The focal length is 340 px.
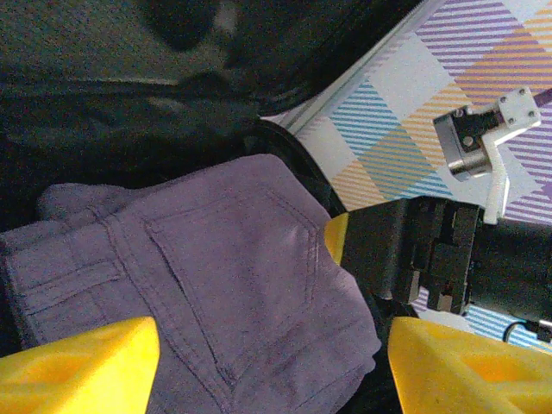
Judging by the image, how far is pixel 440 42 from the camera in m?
0.456

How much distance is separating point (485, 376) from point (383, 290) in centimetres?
12.9

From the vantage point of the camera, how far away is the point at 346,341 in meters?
0.296

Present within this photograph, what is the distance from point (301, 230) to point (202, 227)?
8.5cm

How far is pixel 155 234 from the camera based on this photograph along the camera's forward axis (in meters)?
0.246

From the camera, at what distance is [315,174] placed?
1.279ft

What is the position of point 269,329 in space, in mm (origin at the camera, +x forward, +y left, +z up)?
(263, 1, -94)

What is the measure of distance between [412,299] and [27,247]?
8.61 inches

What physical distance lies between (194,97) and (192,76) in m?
0.023

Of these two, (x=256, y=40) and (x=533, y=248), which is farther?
(x=256, y=40)

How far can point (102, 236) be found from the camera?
0.214 m

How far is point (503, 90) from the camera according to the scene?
1.381 ft

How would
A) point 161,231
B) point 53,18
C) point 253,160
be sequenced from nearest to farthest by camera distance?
point 53,18 → point 161,231 → point 253,160

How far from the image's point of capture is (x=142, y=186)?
0.306m

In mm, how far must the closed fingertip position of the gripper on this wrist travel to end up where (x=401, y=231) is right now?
127

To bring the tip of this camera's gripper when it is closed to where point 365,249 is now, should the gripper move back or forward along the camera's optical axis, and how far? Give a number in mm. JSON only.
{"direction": "forward", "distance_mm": 113}

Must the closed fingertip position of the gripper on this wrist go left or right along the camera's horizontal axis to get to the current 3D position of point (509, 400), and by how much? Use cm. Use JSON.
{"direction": "right", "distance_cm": 3.8}

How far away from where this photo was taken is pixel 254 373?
0.774ft

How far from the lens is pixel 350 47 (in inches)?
12.46

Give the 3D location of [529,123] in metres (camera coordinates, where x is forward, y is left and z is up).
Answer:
(0.180, -0.138, 0.045)

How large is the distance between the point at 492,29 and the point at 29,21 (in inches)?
19.16

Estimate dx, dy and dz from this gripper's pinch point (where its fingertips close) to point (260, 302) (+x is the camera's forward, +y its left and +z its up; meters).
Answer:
(0.178, 0.009, -0.040)

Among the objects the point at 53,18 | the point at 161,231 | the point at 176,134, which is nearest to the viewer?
the point at 53,18

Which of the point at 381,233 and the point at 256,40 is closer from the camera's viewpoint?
the point at 381,233

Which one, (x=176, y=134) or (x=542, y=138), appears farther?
(x=542, y=138)

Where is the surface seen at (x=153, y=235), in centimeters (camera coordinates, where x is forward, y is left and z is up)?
(24.4, 8.5, -2.0)

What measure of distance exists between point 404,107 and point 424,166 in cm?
9.2
